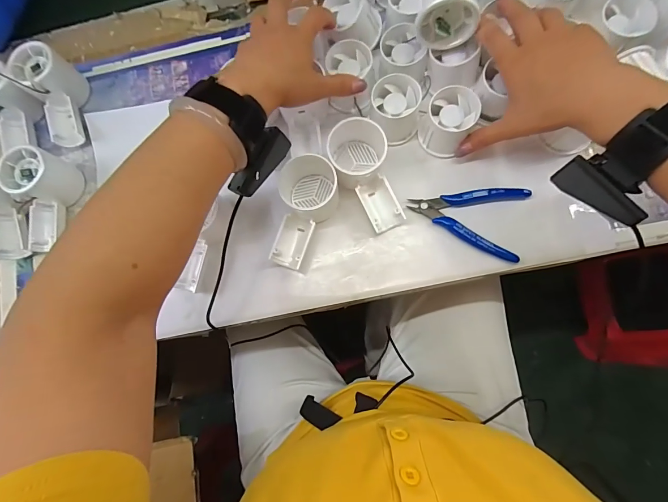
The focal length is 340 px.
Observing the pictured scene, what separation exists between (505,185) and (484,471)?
28.0 cm

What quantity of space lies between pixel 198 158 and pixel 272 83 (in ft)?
0.31

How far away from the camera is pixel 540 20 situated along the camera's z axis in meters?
0.32

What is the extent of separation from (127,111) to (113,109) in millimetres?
17

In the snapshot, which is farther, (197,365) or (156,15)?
(197,365)

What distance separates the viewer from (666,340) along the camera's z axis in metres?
0.76

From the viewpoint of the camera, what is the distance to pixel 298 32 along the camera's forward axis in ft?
1.05

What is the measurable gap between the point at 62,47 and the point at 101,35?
59 millimetres

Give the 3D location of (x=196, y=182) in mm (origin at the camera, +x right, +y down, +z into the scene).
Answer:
(-100, -50, 243)

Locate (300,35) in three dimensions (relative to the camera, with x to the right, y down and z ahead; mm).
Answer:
(-32, -202, 318)

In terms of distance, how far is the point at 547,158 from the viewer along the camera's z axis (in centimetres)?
37.0

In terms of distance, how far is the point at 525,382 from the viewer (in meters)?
1.00

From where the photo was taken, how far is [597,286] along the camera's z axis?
939 mm

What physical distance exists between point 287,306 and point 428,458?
7.88 inches

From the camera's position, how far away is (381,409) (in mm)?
362

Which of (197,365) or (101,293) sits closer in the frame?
(101,293)

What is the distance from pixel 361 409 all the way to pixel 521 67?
366 millimetres

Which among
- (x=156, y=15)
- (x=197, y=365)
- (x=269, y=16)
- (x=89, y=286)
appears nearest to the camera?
(x=89, y=286)

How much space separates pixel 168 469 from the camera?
369mm

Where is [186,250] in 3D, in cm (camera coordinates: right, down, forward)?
(-11.0, -0.1, 24.8)

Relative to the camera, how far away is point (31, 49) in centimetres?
39.7

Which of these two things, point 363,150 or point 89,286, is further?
point 363,150

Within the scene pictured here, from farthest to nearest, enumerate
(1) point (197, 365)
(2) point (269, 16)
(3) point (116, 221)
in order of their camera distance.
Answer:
1. (1) point (197, 365)
2. (2) point (269, 16)
3. (3) point (116, 221)
